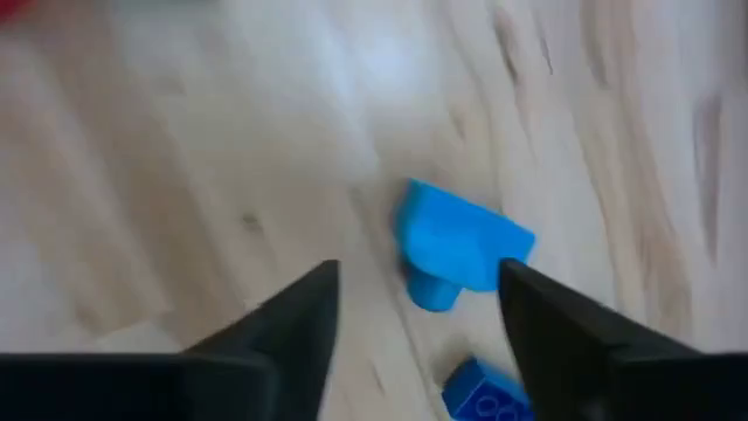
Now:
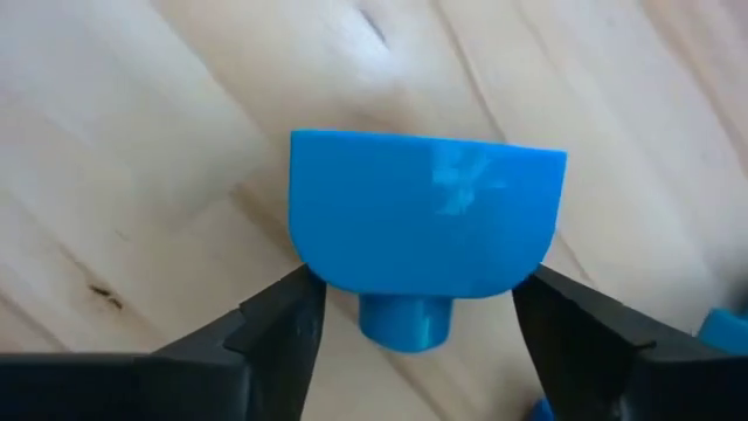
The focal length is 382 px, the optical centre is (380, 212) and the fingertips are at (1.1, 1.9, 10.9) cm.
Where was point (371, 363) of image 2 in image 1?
[385, 309]
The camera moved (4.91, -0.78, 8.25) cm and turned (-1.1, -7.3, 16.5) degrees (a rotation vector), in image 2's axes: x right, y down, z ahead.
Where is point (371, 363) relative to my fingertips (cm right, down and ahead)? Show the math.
Same point in image 1: (385, 309)
Lens distortion: small
With the camera's turn undone = (385, 309) rotated by (1.1, 7.3, -16.5) degrees = (460, 290)
Shift in x = 460 - 371 = 89 px
Pixels from centre = 460 - 380 = 80 px
Depth = (focal length × move right - pixels from centre × move ahead) / shift = (382 × 4.91 - 80 × 8.25) / 89 = (1875.62 - 660) / 89 = 1215.62 / 89 = 13.7 cm
Right of the camera = (x - centre x) × depth / focal length = (371 - 380) × 13.7 / 382 = -0.3 cm
Down from the camera = (y - centre y) × depth / focal length = (363 - 212) × 13.7 / 382 = 5.4 cm
From the fingertips = (right, down, depth) - fingertips = (-0.3, 5.4, 13.7) - (1.1, 1.9, 10.9) = (-1.4, 3.5, 2.8) cm
Would closing now pinch that exact spot? no
